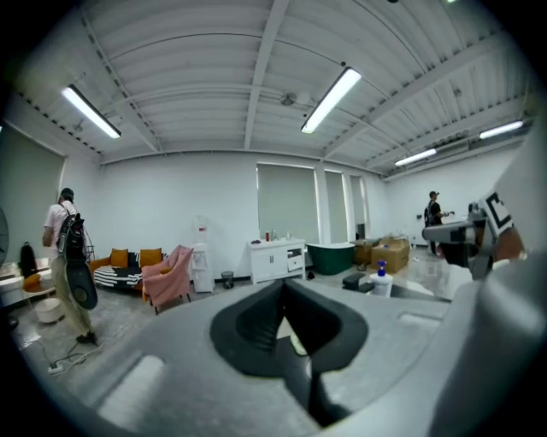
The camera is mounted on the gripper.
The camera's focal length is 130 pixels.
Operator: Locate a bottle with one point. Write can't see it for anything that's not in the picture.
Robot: (380, 277)
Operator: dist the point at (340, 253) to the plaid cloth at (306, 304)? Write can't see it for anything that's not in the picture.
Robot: can't see it
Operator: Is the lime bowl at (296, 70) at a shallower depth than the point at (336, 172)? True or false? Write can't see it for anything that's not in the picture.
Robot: can't see it
